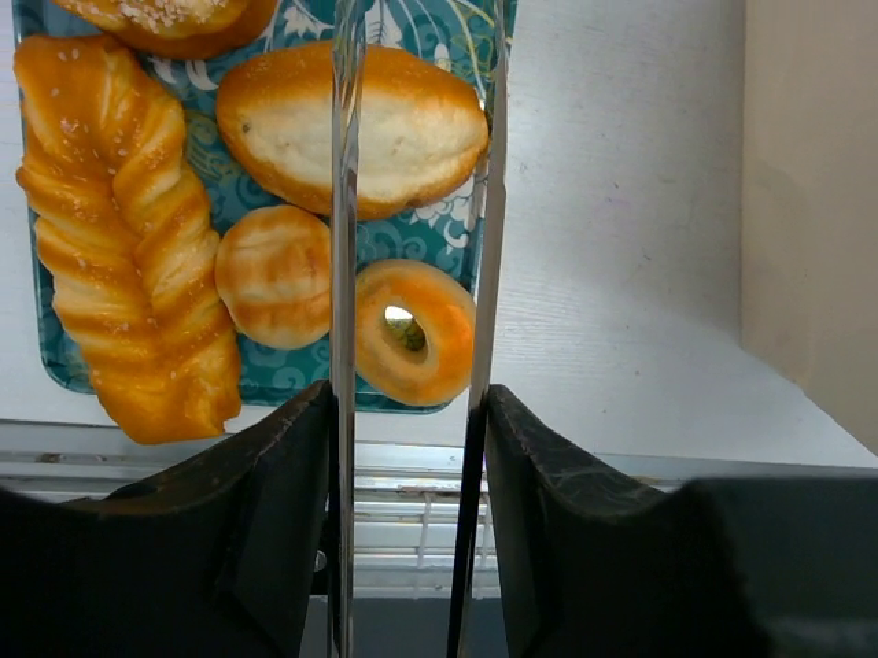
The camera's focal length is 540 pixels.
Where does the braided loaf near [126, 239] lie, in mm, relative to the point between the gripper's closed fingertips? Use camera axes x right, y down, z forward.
(-164, -70, 151)
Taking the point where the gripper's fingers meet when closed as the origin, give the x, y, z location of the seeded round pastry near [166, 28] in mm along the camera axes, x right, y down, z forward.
(-110, -151, 85)
